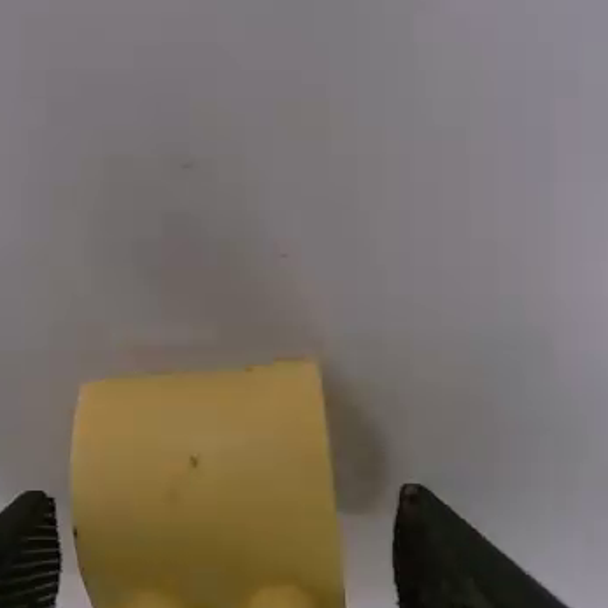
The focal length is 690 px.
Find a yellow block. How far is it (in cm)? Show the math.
Pixel: (207, 537)
Edge pixels: (78, 548), (336, 521)
Size in pixels = sqrt((336 - 78)^2 + (548 - 521)^2) = 259 px
Real size: about 3.0 cm
Distance = focal length * real size / size in pixels = 690 * 3.0 / 259 = 8.0 cm
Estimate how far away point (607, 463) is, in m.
0.10
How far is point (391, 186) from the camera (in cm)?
8.0
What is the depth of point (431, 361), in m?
0.09
